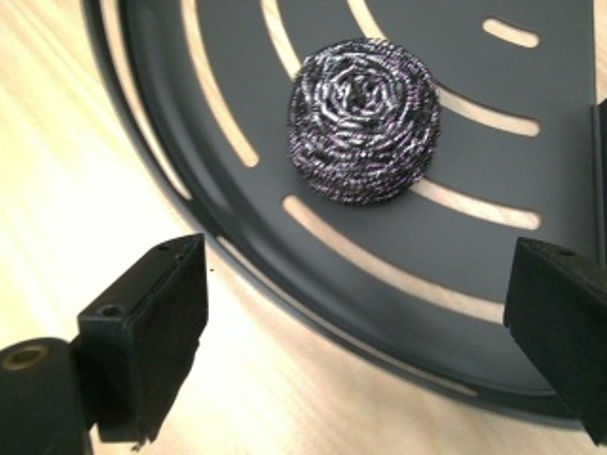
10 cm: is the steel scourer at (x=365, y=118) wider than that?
no
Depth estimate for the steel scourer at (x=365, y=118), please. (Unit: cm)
about 14.5 cm
